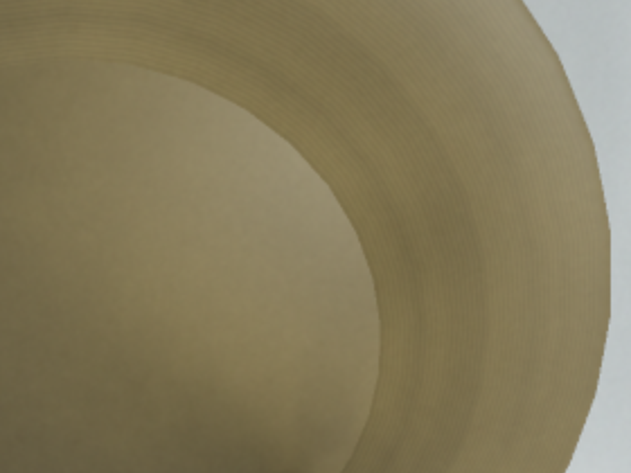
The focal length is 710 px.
The distance between the camera and the plate located at (91, 271) comes out to 13.6 cm.
Along the camera's viewing axis, pixel (512, 363) is 15.4 cm out.
Pixel (109, 59) has a depth from the camera of 12.5 cm.
